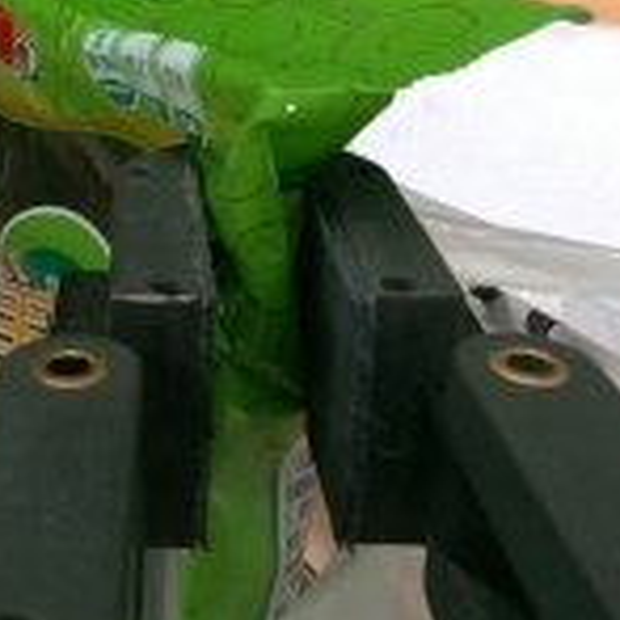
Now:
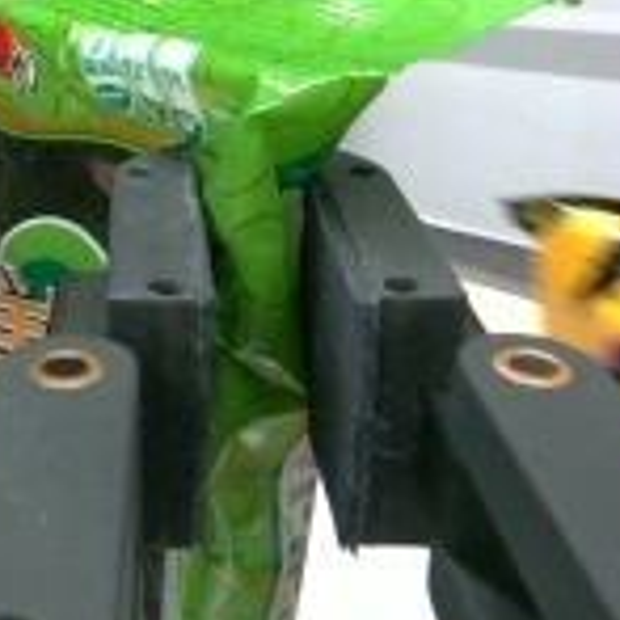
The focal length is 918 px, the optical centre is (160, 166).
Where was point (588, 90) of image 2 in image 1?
out of view
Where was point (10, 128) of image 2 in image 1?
moved
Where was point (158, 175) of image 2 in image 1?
moved
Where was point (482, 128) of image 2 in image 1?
out of view
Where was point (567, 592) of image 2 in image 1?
on the gripper
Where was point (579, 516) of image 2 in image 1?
on the gripper
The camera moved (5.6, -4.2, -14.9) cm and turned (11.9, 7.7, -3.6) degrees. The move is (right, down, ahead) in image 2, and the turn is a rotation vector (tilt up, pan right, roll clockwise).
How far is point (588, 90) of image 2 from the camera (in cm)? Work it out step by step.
In image 1: out of view, so can't triangulate
Depth by eye ≈ 143.0 cm
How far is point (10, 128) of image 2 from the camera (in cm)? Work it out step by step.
In image 1: it moved, so can't triangulate
Depth by eye ≈ 15.5 cm
